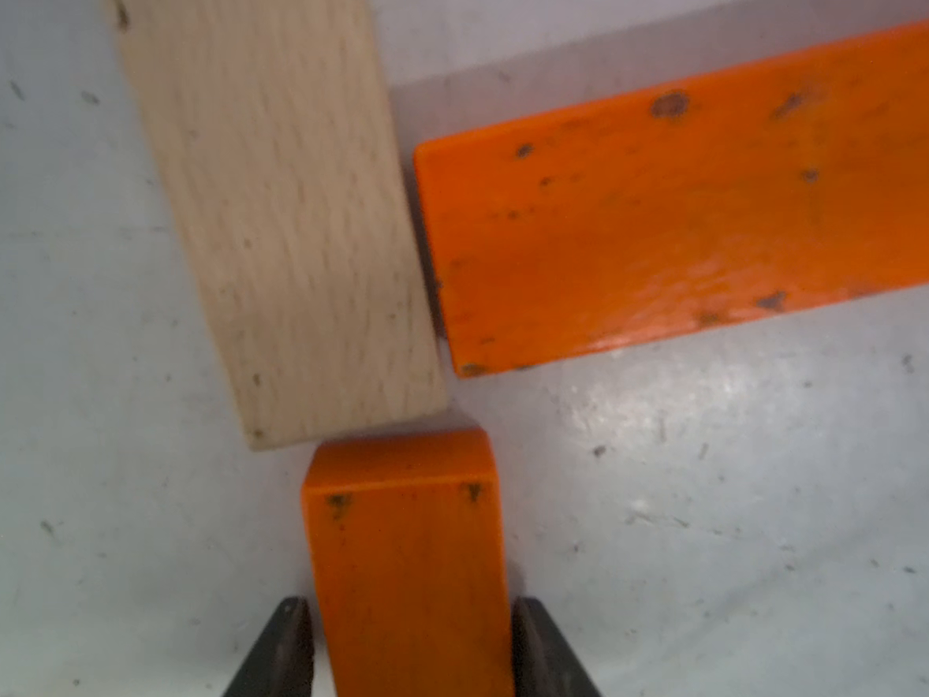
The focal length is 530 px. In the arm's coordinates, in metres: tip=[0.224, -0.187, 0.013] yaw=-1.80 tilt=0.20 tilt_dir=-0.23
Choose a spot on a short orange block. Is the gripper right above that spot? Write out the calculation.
Short orange block: at (405, 527)
Spot straight below the gripper: (398, 622)
Error right in the picture: about 0.001 m
Error up in the picture: about 0.027 m
Picture right, in the arm's axes = (cos(yaw), sin(yaw)) = (cos(-1.80), sin(-1.80)) = (-0.227, -0.974)
Picture up, in the arm's axes = (-sin(yaw), cos(yaw)) = (0.974, -0.227)
Move = error right * picture right + error up * picture up = 0.001 * (-0.227, -0.974) + 0.027 * (0.974, -0.227) = (0.026, -0.007) m
Target = tip + move = (0.224, -0.187) + (0.026, -0.007) = (0.250, -0.194) m
Distance to move = sqrt(0.026^2 + (-0.007)^2) = 0.027 m
Lined up (within 0.02 m)? 0.027 >= 0.02, so no
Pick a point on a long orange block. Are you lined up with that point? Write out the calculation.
Long orange block: at (777, 189)
Spot straight below the gripper: (398, 622)
Error right in the picture: about 0.045 m
Error up in the picture: about 0.071 m
Picture right, in the arm's axes = (cos(yaw), sin(yaw)) = (cos(-1.80), sin(-1.80)) = (-0.227, -0.974)
Picture up, in the arm's axes = (-sin(yaw), cos(yaw)) = (0.974, -0.227)
Move = error right * picture right + error up * picture up = 0.045 * (-0.227, -0.974) + 0.071 * (0.974, -0.227) = (0.059, -0.060) m
Target = tip + move = (0.224, -0.187) + (0.059, -0.060) = (0.283, -0.247) m
Distance to move = sqrt(0.059^2 + (-0.060)^2) = 0.084 m
Lined up (within 0.02 m)? 0.084 >= 0.02, so no
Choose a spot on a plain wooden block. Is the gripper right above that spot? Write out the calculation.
Plain wooden block: at (270, 158)
Spot straight below the gripper: (398, 622)
Error right in the picture: about -0.015 m
Error up in the picture: about 0.074 m
Picture right, in the arm's axes = (cos(yaw), sin(yaw)) = (cos(-1.80), sin(-1.80)) = (-0.227, -0.974)
Picture up, in the arm's axes = (-sin(yaw), cos(yaw)) = (0.974, -0.227)
Move = error right * picture right + error up * picture up = -0.015 * (-0.227, -0.974) + 0.074 * (0.974, -0.227) = (0.075, -0.002) m
Target = tip + move = (0.224, -0.187) + (0.075, -0.002) = (0.299, -0.189) m
Distance to move = sqrt(0.075^2 + (-0.002)^2) = 0.075 m
Lined up (within 0.02 m)? 0.075 >= 0.02, so no
